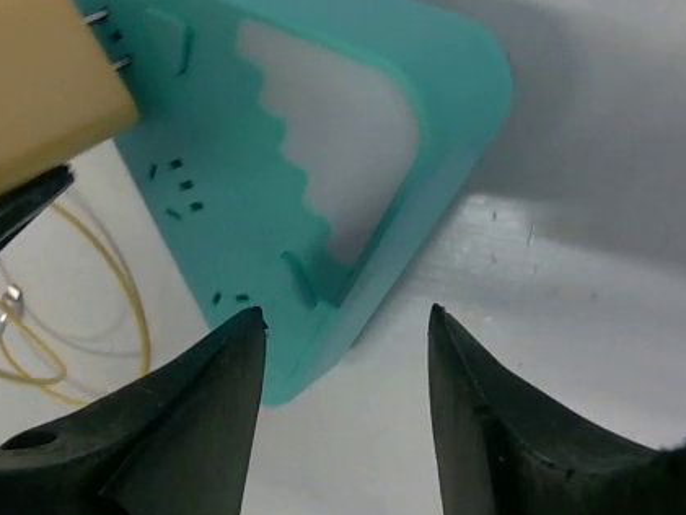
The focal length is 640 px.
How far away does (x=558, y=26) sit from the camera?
0.459 ft

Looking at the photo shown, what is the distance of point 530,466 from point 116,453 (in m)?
0.04

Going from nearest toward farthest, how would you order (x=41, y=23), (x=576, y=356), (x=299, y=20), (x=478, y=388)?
(x=478, y=388) < (x=299, y=20) < (x=41, y=23) < (x=576, y=356)

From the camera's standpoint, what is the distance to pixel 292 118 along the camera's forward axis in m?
0.13

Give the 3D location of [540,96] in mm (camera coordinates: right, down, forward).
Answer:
(47, -38, 149)

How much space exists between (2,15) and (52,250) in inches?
6.57

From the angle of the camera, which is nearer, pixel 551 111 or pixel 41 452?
pixel 41 452

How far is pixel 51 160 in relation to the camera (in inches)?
5.86

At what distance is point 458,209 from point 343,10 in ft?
0.21

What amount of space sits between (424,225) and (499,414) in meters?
0.08

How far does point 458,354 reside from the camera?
11.0cm

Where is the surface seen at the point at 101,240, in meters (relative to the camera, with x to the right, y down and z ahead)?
(-0.100, -0.007, 0.268)

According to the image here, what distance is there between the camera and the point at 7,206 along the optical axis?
0.15m

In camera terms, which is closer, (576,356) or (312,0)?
(312,0)

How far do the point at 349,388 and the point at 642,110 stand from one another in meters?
0.14

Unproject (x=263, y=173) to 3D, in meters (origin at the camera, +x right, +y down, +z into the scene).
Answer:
(-0.018, -0.020, 0.149)

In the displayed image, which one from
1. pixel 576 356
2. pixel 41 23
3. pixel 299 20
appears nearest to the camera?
pixel 299 20

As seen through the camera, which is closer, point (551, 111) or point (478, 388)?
point (478, 388)

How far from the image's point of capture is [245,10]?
0.13m

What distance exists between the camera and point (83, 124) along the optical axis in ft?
0.49

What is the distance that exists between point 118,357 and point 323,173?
205mm

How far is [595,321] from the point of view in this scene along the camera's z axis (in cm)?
16.8

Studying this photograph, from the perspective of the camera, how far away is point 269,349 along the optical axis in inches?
7.39
